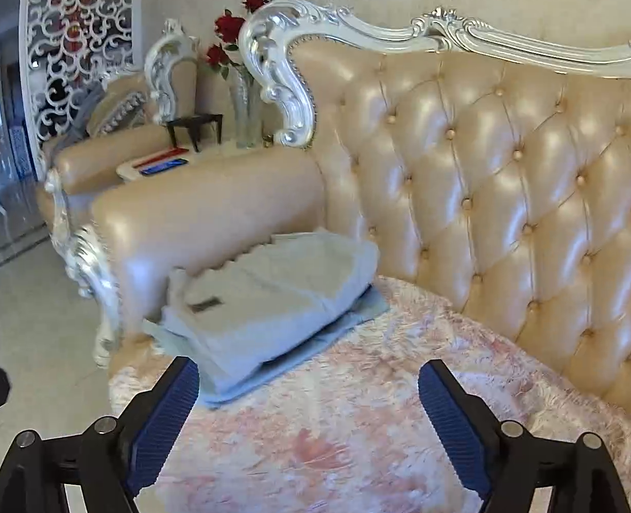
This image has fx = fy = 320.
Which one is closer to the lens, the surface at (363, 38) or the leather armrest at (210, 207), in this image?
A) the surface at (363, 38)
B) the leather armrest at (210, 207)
B)

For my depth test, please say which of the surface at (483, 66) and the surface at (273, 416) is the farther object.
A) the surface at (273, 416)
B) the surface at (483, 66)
B)

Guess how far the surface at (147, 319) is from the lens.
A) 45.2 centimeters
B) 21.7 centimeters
A)

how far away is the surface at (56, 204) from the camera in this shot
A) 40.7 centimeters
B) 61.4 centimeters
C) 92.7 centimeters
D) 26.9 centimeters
C)

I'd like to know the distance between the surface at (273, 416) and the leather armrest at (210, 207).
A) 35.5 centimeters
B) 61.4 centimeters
A)

